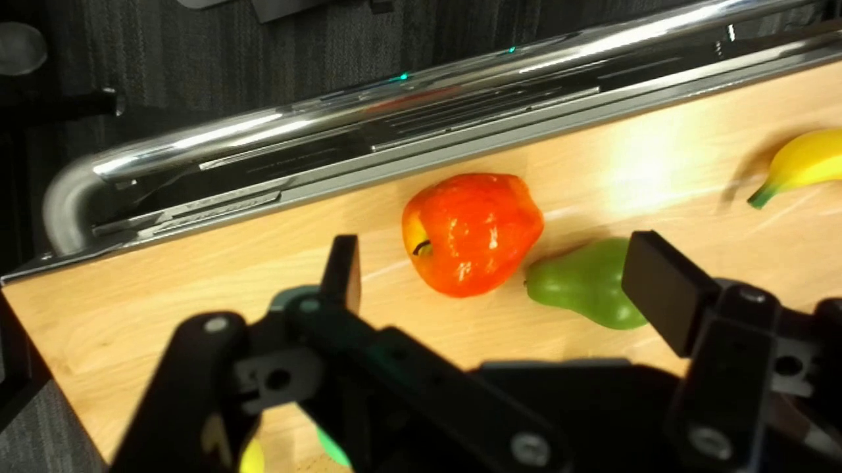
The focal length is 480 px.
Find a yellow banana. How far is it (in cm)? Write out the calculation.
Pixel: (805, 165)
Edge pixels: (787, 144), (802, 186)
Span in the image = √((802 − 787)² + (186 − 144)²) = 45 px
Physical span ≈ 3.1 cm
Depth = focal length × physical span ÷ span in the image = 480 × 3.1 ÷ 45 = 33.1 cm
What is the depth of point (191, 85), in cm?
105.4
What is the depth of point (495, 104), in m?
0.349
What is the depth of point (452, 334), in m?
0.361
